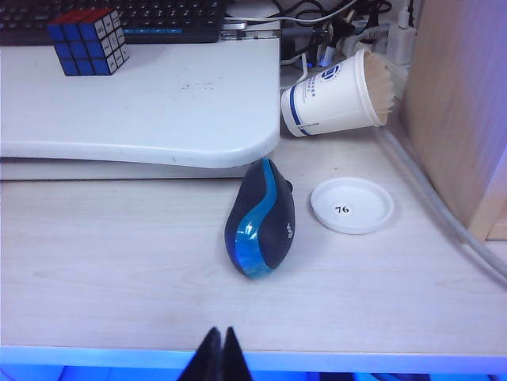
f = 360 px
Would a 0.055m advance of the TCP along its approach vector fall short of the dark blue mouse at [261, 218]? yes
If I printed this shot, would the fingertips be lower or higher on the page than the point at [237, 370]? higher
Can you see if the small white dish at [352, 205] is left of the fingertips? no
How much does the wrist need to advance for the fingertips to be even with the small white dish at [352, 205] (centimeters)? approximately 20.3cm
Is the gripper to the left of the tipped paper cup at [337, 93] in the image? yes
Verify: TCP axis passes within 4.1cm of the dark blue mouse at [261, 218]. no
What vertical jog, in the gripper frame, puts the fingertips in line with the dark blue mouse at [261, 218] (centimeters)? down 6.3cm
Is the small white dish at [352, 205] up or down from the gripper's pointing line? down
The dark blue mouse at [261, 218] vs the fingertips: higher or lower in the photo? higher
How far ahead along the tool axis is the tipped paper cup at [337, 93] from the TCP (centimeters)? approximately 28.2cm
